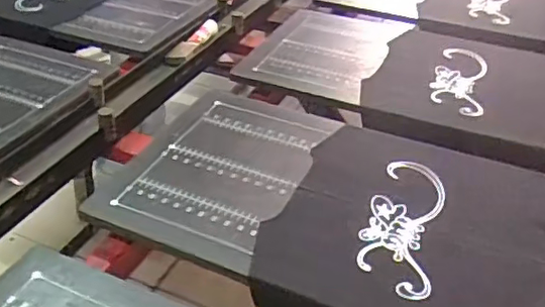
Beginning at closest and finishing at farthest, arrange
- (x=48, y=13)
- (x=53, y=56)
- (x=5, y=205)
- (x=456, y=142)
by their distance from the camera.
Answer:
(x=5, y=205) → (x=456, y=142) → (x=53, y=56) → (x=48, y=13)

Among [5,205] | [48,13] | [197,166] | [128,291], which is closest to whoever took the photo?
[128,291]

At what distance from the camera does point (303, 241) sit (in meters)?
0.83

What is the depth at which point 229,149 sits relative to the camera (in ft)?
3.29

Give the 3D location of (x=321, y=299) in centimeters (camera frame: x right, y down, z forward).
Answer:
(5.7, 17.4, 75.2)

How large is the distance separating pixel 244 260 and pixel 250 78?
1.744 feet

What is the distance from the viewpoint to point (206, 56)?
1342mm

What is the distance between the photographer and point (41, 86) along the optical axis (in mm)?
1159

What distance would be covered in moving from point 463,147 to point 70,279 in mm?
678

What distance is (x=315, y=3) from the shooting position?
1708mm

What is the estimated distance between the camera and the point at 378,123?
1113 mm

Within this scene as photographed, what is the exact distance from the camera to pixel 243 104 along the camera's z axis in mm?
1154

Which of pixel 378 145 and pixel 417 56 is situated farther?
pixel 417 56

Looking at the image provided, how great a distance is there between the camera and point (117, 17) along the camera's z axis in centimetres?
148.2

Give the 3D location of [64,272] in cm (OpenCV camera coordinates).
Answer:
(-26.0, 14.8, 74.8)

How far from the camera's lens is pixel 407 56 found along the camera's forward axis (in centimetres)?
136.5

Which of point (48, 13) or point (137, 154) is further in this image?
point (48, 13)

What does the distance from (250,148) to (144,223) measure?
0.813ft

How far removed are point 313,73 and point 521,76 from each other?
1.430 feet

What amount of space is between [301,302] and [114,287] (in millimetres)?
229

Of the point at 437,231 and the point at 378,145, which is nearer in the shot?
the point at 437,231

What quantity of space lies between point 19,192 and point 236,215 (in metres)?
0.33

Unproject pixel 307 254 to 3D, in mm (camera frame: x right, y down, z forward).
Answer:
(44, 131, 812)
